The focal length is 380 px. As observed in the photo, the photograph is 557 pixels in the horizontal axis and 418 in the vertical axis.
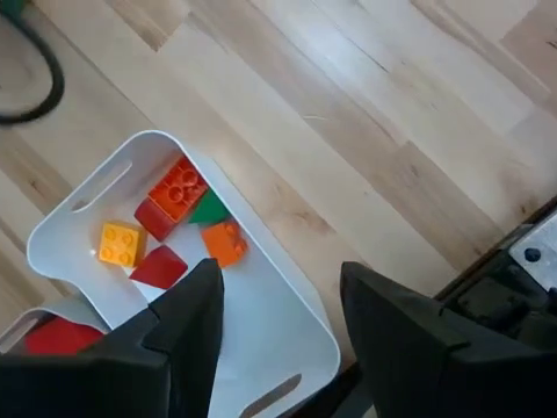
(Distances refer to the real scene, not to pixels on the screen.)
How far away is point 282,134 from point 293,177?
35 millimetres

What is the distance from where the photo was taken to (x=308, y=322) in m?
0.313

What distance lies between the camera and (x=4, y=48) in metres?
0.317

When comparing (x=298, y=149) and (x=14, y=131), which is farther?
(x=14, y=131)

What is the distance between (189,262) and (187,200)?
2.39 inches

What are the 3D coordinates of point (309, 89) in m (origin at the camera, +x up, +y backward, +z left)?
(0.092, -0.295, -0.023)

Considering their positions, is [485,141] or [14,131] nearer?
[485,141]

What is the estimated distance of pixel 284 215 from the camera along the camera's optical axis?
30.8 cm

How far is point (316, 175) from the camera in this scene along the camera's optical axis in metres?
0.302

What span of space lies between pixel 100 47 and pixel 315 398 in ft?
1.121

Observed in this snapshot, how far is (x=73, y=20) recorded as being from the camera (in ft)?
1.011

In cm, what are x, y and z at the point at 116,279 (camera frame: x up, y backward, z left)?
(-6.0, -31.1, 13.8)

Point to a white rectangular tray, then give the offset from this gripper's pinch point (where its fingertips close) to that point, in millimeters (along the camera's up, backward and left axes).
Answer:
(71,226), offset (6, -166, 161)

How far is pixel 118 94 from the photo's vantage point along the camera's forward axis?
1.022 feet

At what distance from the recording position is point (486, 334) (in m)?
0.067

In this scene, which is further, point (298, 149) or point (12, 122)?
point (12, 122)

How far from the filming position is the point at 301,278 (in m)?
0.299

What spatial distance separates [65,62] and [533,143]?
1.239ft
